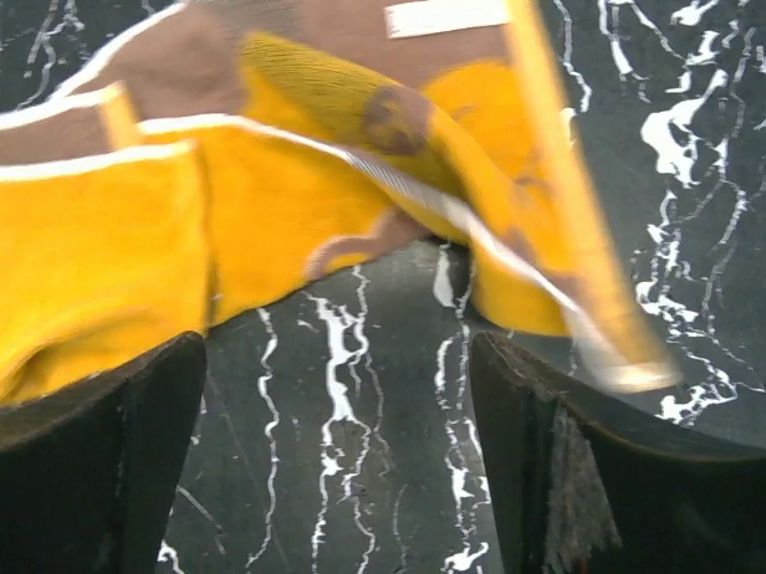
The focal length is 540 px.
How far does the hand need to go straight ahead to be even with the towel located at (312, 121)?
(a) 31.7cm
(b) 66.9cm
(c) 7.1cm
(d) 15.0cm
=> d
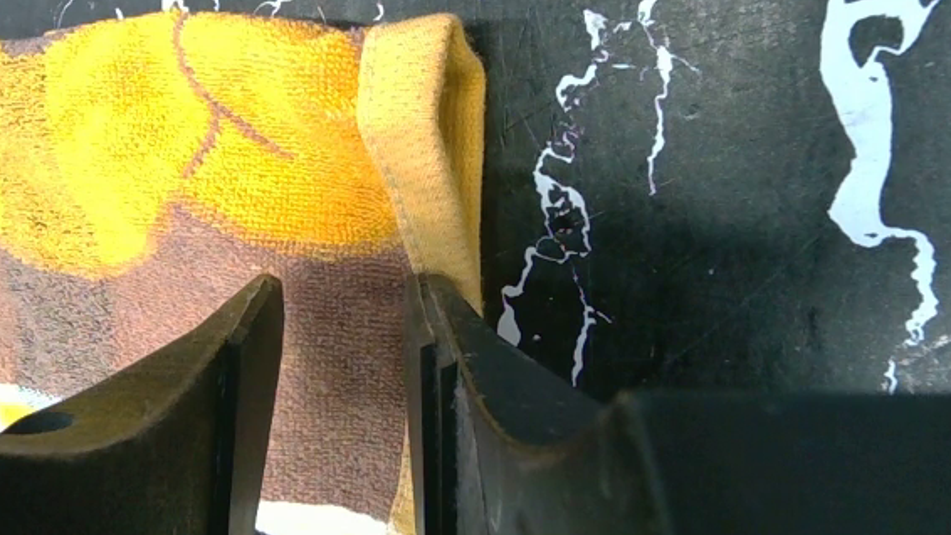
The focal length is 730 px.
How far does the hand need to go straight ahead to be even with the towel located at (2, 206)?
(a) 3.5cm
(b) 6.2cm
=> b
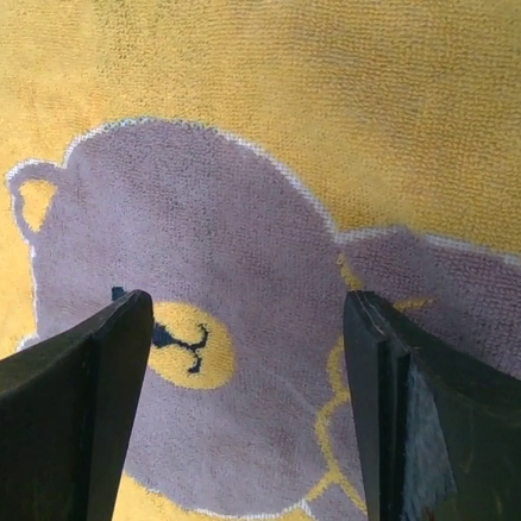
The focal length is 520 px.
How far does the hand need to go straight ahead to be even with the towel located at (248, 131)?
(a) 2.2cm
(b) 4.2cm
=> b
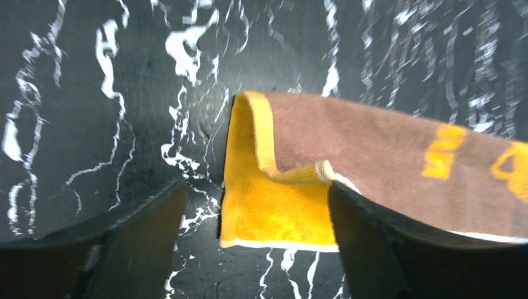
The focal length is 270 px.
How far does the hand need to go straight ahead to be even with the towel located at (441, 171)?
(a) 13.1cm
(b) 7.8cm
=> b
